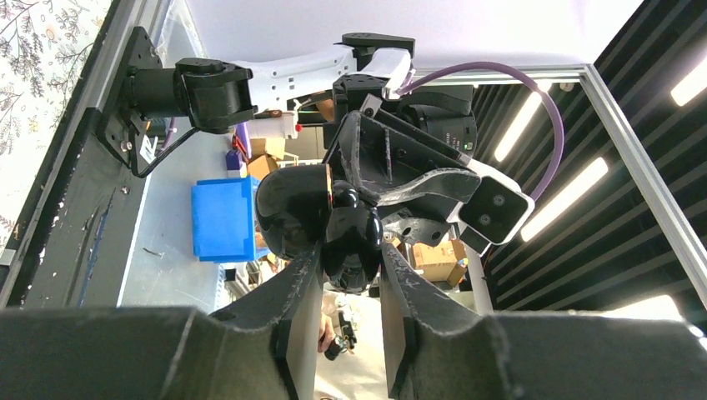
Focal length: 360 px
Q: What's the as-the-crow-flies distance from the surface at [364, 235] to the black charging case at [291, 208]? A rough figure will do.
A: About 3 cm
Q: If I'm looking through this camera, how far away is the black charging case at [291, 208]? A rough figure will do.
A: About 13 cm
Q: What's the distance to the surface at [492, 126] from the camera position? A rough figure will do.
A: About 409 cm
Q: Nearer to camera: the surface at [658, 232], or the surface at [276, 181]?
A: The surface at [276, 181]
